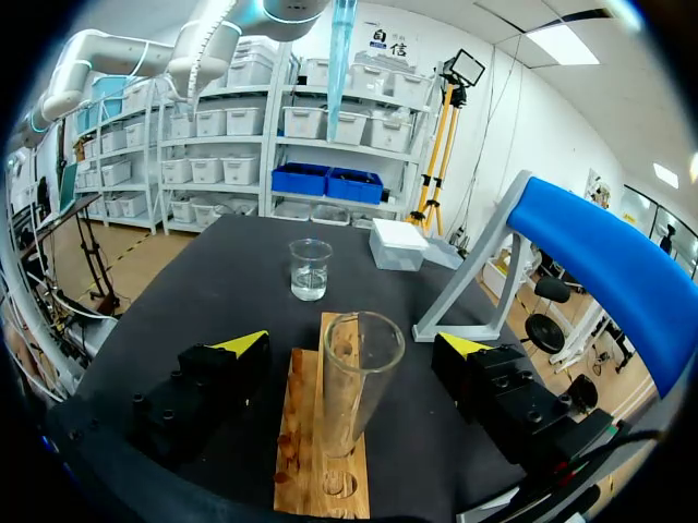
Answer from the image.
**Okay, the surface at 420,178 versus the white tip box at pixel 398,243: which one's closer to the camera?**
The white tip box at pixel 398,243 is nearer.

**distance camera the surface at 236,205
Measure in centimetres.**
That's 186.7 cm.

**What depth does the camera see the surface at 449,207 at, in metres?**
Depth: 2.353 m.

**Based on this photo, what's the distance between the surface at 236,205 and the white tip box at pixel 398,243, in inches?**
approx 73.7 in

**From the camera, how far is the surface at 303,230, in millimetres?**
That's 589 mm.

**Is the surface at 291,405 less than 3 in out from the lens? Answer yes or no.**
No

